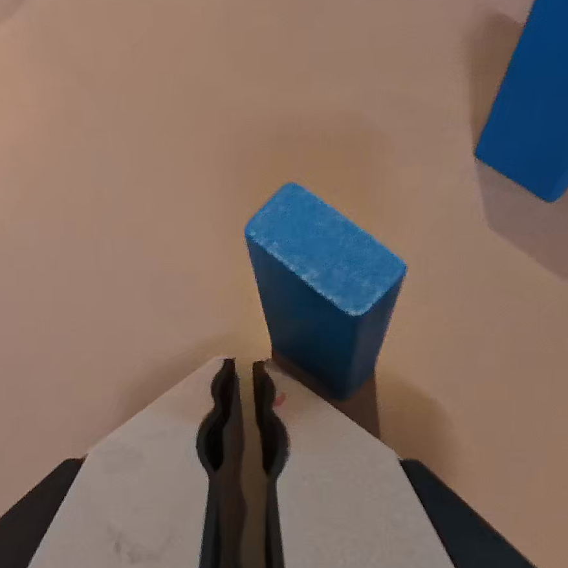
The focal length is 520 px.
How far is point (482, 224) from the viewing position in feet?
0.562

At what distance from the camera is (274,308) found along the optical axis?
125 millimetres

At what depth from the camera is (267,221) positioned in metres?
0.105

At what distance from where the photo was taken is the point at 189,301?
0.166 m

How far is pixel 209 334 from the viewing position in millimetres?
161

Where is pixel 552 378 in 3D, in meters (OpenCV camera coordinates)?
(0.073, 0.028, 0.148)

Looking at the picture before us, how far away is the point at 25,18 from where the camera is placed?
228 millimetres

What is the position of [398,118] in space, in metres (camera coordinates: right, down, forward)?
(0.036, -0.049, 0.192)

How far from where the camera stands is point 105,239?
17.9 cm

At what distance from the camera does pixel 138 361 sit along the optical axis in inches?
6.23

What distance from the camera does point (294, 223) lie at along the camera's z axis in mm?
104
